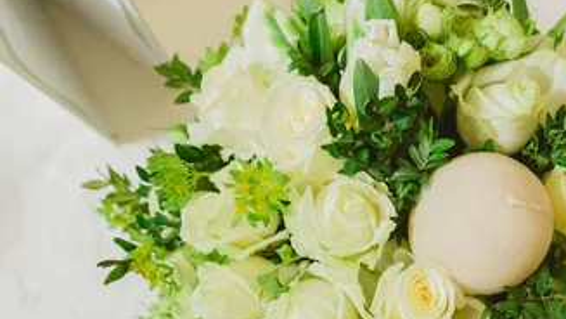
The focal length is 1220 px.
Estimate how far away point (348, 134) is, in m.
0.730
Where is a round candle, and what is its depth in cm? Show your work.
Pixel: (483, 222)
Edge pixels: (412, 212), (551, 231)
Size in the image = √((551 − 412)² + (231 − 212)²) = 140 px
Physical size ≈ 8.3 cm
Depth = focal length × physical size ÷ size in the image = 1220 × 8.3 ÷ 140 = 72.3 cm
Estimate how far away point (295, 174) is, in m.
0.748
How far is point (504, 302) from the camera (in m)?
0.733
